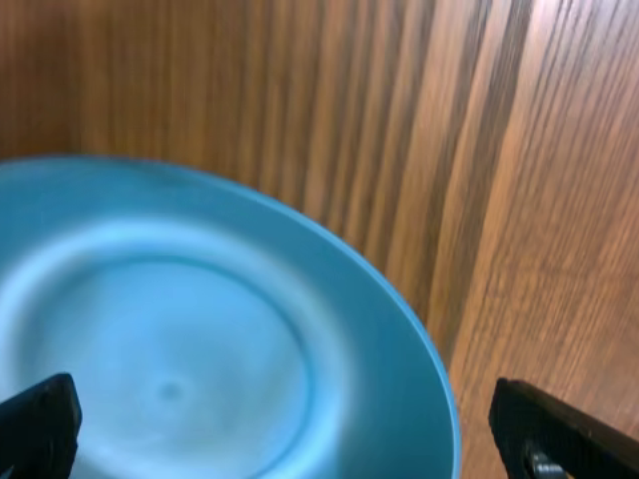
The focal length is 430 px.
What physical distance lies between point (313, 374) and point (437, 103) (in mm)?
109

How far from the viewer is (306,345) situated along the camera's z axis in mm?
165

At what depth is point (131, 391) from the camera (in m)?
0.17

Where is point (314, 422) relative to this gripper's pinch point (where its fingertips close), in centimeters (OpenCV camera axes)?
(0.3, 4.1, 8.3)

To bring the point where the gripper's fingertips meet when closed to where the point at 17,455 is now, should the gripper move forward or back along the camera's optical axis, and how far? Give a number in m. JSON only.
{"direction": "back", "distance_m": 0.024}

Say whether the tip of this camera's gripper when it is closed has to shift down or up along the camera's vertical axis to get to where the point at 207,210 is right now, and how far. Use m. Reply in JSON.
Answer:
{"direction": "up", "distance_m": 0.044}

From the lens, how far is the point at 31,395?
76 mm

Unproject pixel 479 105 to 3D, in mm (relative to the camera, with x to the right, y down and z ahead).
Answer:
(52, -44, 143)

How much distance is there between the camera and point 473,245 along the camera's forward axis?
0.521 ft

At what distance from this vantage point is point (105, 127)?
0.446 ft

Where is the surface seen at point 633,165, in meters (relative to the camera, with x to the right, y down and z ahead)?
(0.108, -0.025, 0.153)

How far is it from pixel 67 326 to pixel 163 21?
0.11 m

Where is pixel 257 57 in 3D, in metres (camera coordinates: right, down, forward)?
(-0.019, -0.057, 0.133)

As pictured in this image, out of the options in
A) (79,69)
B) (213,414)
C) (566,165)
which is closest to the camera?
(79,69)

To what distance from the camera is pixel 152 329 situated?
159mm

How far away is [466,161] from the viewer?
149 millimetres

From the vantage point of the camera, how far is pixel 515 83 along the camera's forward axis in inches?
5.57

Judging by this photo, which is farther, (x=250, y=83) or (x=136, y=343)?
(x=136, y=343)

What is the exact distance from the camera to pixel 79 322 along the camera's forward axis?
15.6cm

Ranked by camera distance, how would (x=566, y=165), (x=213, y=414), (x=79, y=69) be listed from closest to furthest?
1. (x=79, y=69)
2. (x=566, y=165)
3. (x=213, y=414)

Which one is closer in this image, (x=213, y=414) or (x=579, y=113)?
(x=579, y=113)

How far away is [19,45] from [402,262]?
144 millimetres

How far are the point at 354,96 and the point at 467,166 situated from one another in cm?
4.6

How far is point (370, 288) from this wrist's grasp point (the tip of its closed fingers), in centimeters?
6.9

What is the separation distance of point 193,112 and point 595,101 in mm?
131

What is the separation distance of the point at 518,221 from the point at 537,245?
0.01m
